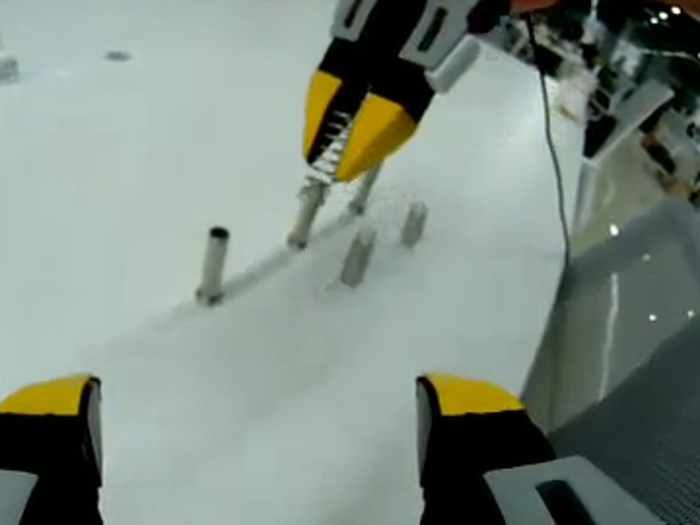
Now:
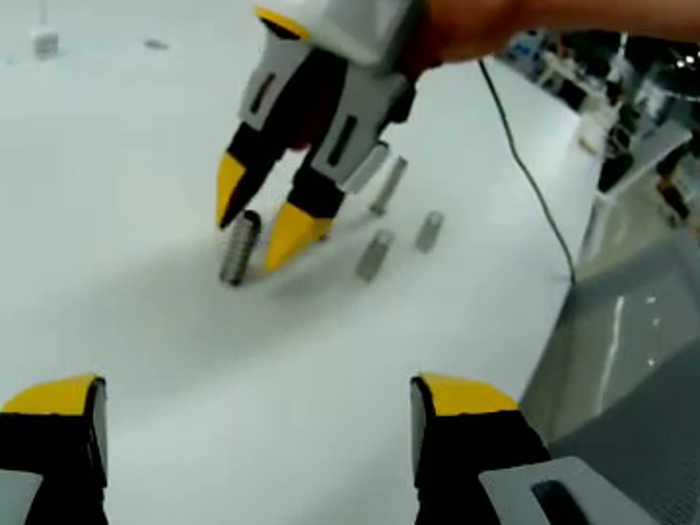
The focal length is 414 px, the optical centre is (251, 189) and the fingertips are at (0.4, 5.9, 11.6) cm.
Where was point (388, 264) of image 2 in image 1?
[373, 262]
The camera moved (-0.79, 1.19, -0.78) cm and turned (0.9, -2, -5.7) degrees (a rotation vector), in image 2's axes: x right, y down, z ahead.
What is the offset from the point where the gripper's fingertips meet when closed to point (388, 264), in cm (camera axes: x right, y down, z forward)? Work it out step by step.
Same point in image 1: (373, 262)
Lens distortion: small
Without the rotation = (373, 262) rotated by (-0.9, 2, 5.7) degrees = (381, 282)
Disparity in y = 282 − 264 = 18 px
Pixels from centre = 282 − 189 = 93 px
Depth = (focal length × move down − pixels from centre × move ahead) ÷ disparity = (414 × 1.19 − 93 × (-0.78)) ÷ 18 = (492.66 − (-72.54)) ÷ 18 = 565.2 ÷ 18 = 31.4 cm
Right of the camera ≈ 10.9 cm
Down from the camera ≈ 6.0 cm
Offset = (right, down, depth) − fingertips = (10.9, 6.0, 31.4) − (0.4, 5.9, 11.6) = (10.5, 0.1, 19.8) cm
Between the fingers? no
